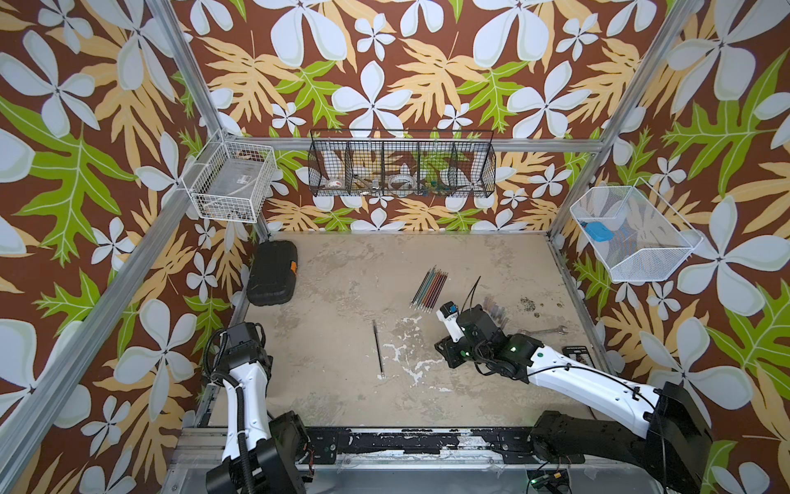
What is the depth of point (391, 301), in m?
1.017
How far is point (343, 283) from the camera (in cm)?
108.5
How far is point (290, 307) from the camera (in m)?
1.016
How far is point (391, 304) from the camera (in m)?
1.016
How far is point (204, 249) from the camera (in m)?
0.881
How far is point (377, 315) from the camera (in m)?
0.994
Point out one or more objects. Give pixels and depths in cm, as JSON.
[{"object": "white wire basket", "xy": [224, 192], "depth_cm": 83.0}, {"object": "black plastic tool case", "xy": [273, 275], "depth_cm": 101.9}]
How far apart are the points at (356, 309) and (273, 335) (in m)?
0.271
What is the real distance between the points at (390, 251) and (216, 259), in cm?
58.9
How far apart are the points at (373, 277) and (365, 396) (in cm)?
41.1
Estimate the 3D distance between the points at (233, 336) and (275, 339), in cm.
30.4
